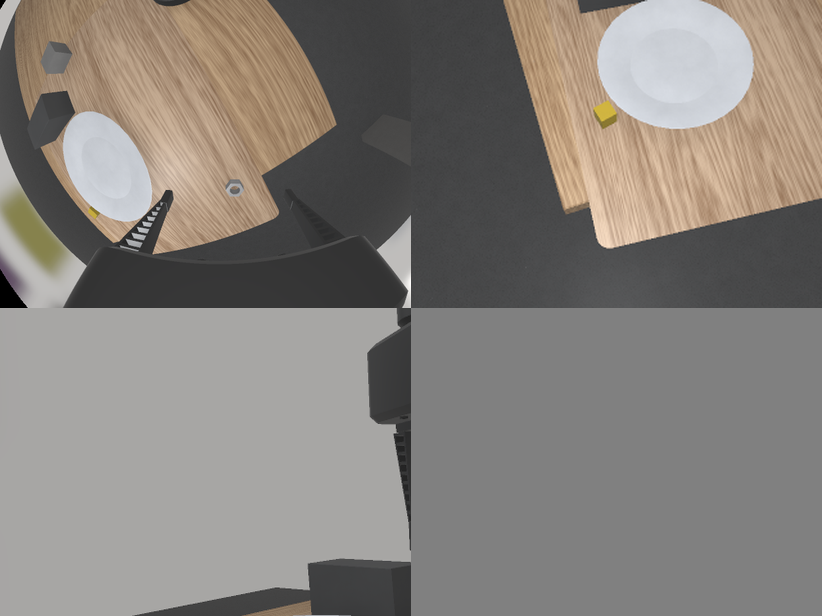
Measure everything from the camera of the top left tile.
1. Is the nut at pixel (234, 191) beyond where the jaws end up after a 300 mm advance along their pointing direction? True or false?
false
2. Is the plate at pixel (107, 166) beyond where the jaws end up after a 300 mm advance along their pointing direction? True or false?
false
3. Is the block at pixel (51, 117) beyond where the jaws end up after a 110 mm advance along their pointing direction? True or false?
false
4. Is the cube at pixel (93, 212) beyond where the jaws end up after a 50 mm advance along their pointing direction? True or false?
true
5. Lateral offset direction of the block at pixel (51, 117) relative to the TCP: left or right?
The block at pixel (51, 117)? left.
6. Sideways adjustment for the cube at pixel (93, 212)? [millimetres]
310 mm to the left, approximately.
